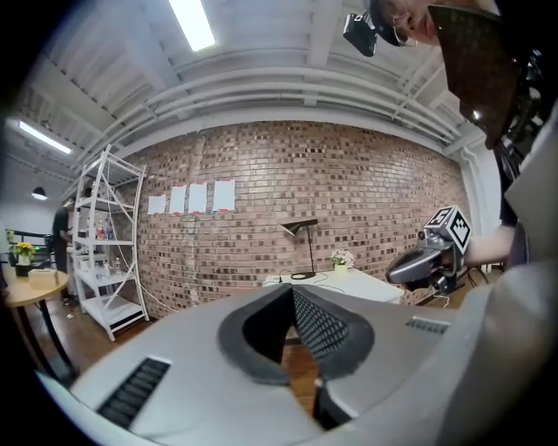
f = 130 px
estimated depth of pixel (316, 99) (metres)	1.23
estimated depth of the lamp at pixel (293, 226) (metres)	1.02
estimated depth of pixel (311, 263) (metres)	1.11
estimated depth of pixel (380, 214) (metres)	1.20
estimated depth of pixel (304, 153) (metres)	1.24
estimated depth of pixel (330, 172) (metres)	1.23
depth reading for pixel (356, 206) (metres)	1.20
